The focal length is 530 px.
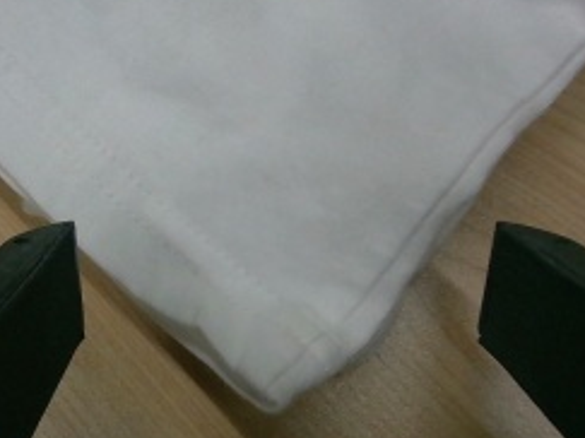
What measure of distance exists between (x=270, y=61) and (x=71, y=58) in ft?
0.167

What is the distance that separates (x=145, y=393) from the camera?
4.47 inches

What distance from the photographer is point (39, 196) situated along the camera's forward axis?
0.383ft

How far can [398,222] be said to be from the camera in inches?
4.45

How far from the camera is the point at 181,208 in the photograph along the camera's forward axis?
11.4 centimetres

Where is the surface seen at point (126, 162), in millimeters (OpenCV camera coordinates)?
(-38, -13, 118)

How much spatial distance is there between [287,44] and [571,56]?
2.55 inches

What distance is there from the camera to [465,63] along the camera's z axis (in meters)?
0.124

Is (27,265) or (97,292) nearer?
(27,265)

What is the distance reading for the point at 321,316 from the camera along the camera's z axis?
0.349ft

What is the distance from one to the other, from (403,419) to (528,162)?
6.8cm

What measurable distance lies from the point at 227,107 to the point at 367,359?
0.214ft

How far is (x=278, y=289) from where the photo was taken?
10.9 centimetres

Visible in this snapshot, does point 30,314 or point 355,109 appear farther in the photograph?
point 355,109

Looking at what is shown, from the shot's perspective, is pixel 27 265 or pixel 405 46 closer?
pixel 27 265

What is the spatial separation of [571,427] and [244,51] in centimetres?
10.0

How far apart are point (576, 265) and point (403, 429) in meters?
0.052

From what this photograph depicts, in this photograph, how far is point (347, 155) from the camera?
11.8cm

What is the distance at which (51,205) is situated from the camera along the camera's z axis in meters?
0.116

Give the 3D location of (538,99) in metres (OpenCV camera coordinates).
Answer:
(0.054, -0.027, 0.122)

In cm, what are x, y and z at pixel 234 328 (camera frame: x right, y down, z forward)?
(-1.2, 2.2, 10.7)
